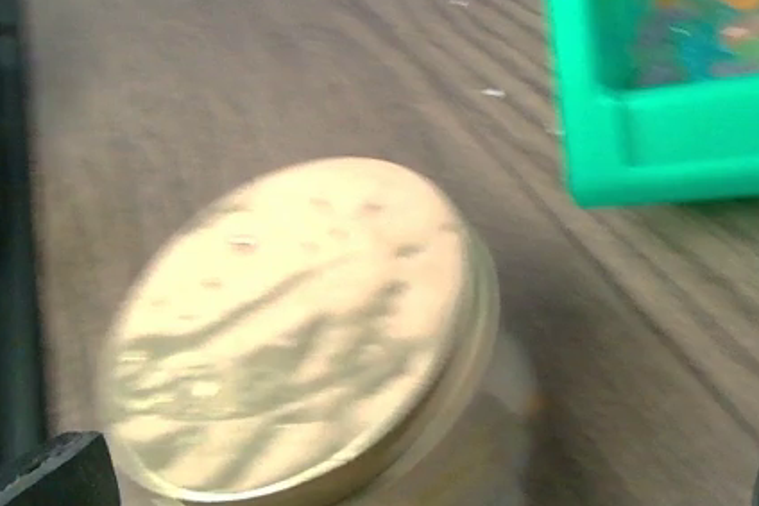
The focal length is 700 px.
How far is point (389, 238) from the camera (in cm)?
14.1
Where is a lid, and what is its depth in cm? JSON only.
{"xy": [280, 338], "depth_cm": 13.6}
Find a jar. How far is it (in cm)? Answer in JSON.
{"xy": [315, 392], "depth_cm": 12.5}
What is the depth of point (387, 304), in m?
0.131
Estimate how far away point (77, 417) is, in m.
0.239
